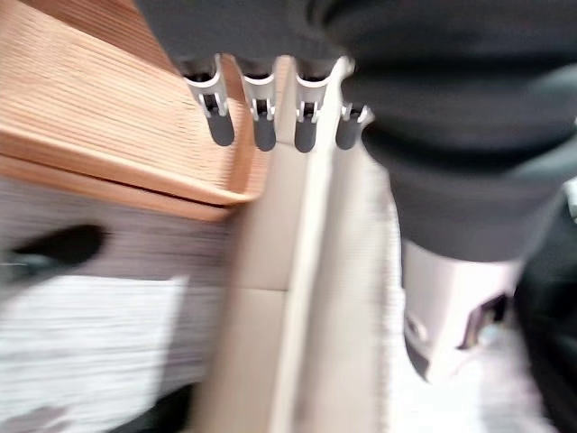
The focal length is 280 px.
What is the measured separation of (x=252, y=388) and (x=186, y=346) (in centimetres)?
26.3

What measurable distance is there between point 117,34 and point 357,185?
45.6 centimetres

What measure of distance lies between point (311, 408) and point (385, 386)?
0.099 m

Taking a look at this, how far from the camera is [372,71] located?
2.52 inches

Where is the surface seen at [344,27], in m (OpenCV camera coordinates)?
(0.010, -0.044, 0.060)

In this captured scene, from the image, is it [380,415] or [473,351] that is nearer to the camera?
[473,351]

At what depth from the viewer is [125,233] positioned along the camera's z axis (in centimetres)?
53.5

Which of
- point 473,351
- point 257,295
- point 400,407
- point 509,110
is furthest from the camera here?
point 257,295

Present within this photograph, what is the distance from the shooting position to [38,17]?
39.4 centimetres

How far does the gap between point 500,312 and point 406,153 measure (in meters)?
0.097

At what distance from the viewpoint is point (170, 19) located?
0.073 meters

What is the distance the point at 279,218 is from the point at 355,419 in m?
0.266

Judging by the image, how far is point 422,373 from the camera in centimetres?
16.8

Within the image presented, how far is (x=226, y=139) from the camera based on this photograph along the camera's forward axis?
5.78 inches

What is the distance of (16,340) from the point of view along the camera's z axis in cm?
44.1

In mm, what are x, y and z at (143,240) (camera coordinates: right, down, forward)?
(-300, 15, 550)

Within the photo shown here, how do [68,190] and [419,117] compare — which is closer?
[419,117]

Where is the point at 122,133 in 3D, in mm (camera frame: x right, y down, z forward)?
(-274, -157, 439)

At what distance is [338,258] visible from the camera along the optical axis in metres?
0.364

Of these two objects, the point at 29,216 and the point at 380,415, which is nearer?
the point at 380,415

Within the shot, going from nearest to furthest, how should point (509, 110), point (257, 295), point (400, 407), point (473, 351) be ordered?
1. point (509, 110)
2. point (473, 351)
3. point (400, 407)
4. point (257, 295)

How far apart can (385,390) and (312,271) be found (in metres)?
0.164

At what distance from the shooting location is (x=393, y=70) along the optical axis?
0.198 feet
